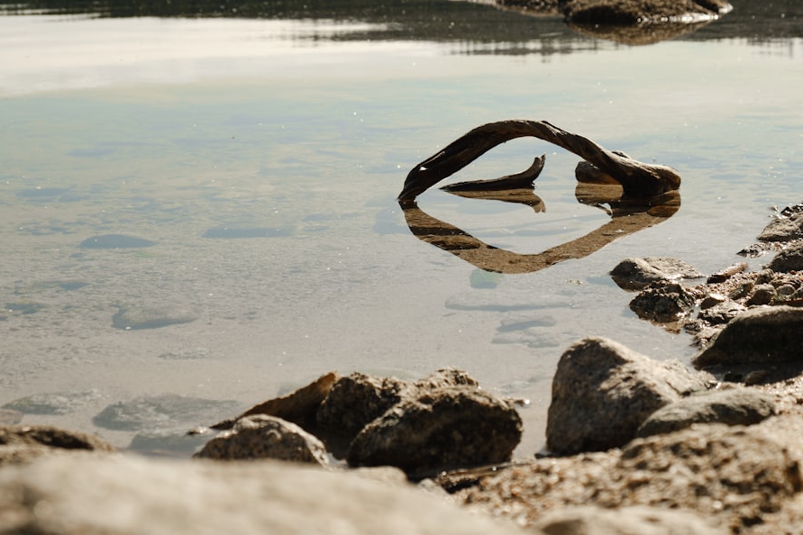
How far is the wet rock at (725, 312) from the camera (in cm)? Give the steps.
Edge pixels: (702, 321), (742, 305)
True size ≈ 27.4 cm
Size in pixels = √((742 - 702)² + (321 - 305)²) = 43 px
Focal length ≈ 1140 px
Distance from the camera = focal length · true size / size in pixels = 1140 · 27.4 / 43 = 726.4 cm
